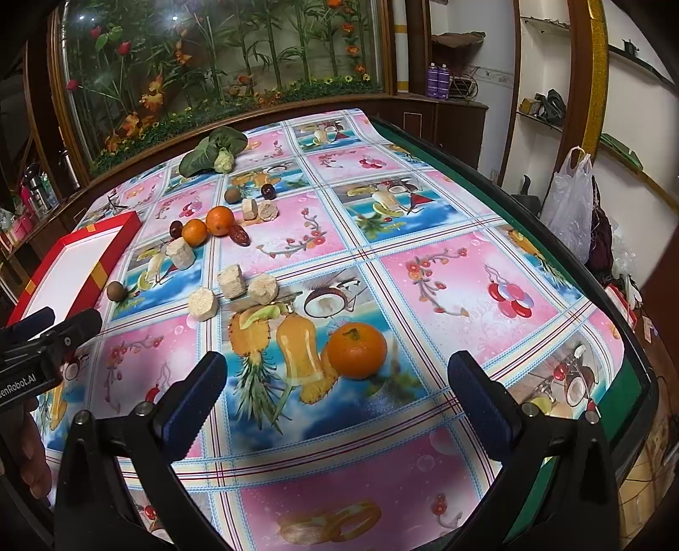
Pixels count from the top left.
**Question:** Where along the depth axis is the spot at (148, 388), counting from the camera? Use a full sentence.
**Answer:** Along the camera's viewing axis, the spot at (148, 388) is 5.7 inches out.

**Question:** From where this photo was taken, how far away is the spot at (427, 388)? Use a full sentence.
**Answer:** In camera coordinates, the spot at (427, 388) has a depth of 5.4 inches.

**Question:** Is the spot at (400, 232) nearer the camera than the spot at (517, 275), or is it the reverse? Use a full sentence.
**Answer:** Measured from the camera, the closer of the spot at (400, 232) and the spot at (517, 275) is the spot at (517, 275).

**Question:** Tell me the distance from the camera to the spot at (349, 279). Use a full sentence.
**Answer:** Measured from the camera, the spot at (349, 279) is 8.1 inches away.

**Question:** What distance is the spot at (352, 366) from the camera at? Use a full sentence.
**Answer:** From where the picture was taken, the spot at (352, 366) is about 5.2 inches away.

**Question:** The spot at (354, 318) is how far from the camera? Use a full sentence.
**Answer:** From the lens, the spot at (354, 318) is about 7.0 inches away.

